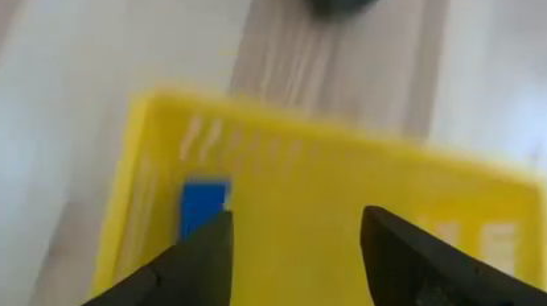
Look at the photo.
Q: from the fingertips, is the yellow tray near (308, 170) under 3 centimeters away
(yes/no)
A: no
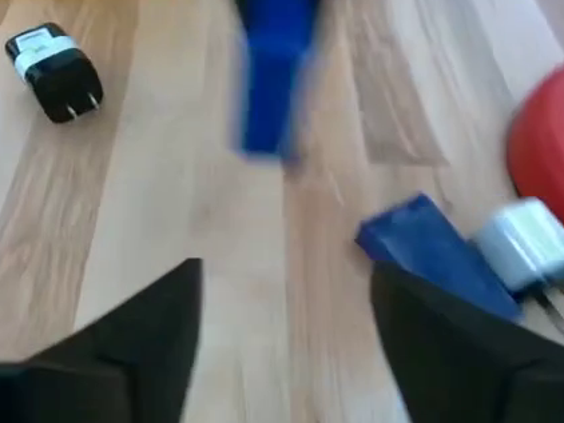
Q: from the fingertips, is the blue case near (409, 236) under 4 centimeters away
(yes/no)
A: no
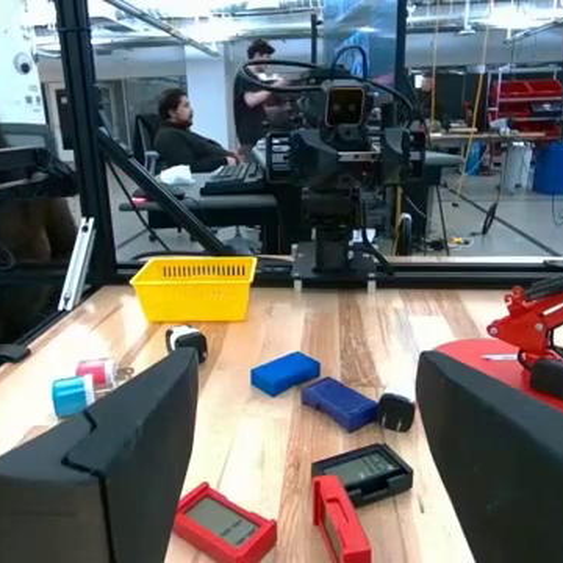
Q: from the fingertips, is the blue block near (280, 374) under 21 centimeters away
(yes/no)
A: no
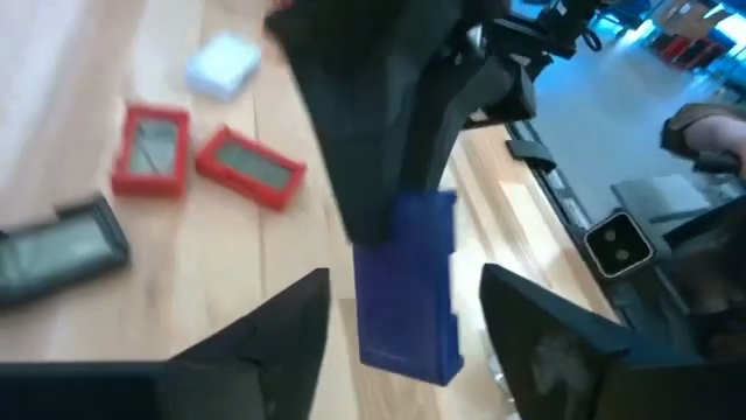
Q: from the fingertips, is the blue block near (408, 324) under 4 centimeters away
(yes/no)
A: yes
